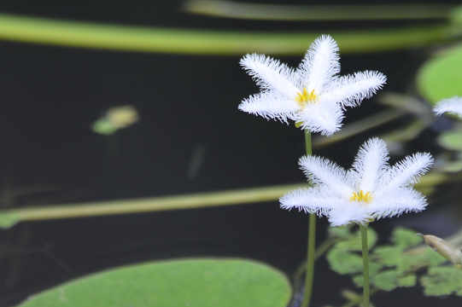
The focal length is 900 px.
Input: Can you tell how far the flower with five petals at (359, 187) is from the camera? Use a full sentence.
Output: The flower with five petals at (359, 187) sits 11.7 cm from the camera.
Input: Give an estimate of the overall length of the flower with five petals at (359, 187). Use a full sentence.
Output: In real life, the flower with five petals at (359, 187) is about 2.0 cm long.
